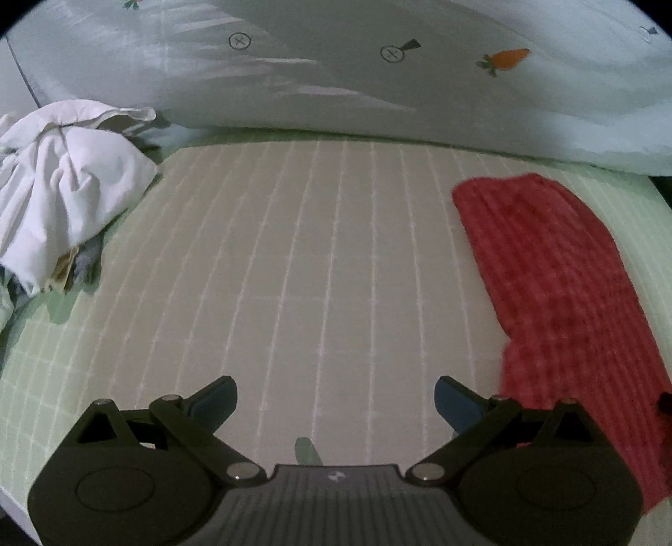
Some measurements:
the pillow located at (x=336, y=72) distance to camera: 332 mm
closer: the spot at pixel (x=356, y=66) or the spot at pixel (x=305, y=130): The spot at pixel (x=356, y=66)
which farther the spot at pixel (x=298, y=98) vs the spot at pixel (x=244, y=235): The spot at pixel (x=298, y=98)
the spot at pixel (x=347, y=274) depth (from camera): 279 mm
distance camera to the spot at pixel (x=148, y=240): 328 mm
